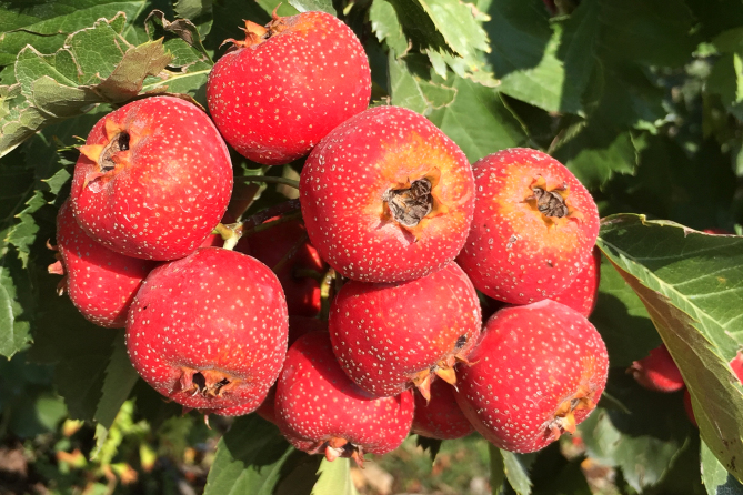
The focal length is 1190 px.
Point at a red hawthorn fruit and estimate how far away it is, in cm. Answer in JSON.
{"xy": [385, 197], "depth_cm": 15.3}
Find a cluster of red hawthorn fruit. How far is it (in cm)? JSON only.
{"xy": [338, 258], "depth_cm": 15.6}
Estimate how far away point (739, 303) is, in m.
0.189
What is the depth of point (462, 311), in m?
0.162
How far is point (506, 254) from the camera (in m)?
0.165
